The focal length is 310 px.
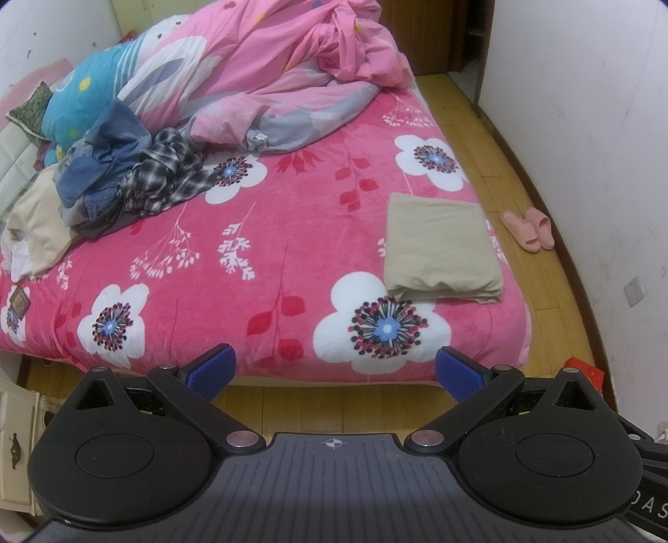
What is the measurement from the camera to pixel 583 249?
0.987m

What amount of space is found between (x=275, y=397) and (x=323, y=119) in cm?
85.9

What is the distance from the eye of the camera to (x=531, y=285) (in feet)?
3.569

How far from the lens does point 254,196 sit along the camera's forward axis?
0.734m

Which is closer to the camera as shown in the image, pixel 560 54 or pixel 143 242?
pixel 143 242

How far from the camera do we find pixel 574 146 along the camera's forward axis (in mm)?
934

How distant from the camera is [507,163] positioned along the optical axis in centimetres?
150.5

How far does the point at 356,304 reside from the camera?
1.816 feet

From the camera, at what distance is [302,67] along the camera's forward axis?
0.881m

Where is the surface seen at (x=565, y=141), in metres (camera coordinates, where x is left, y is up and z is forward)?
(-0.997, 0.584, 0.990)

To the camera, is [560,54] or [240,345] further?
[560,54]

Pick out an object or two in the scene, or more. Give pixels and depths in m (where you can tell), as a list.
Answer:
- plaid shirt [166,176]: 0.740 m
- crumpled pink duvet [267,70]: 0.821 m
- blue pillow [79,104]
- beige garment [439,247]: 0.564 m

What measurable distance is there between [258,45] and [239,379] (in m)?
0.950

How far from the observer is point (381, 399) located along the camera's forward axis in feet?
3.010

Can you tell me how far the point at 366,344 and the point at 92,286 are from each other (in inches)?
27.37

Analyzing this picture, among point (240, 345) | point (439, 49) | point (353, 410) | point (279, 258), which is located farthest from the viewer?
point (439, 49)

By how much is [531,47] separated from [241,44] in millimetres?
1362

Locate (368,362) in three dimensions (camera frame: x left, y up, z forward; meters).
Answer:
(-0.057, -0.154, 0.542)
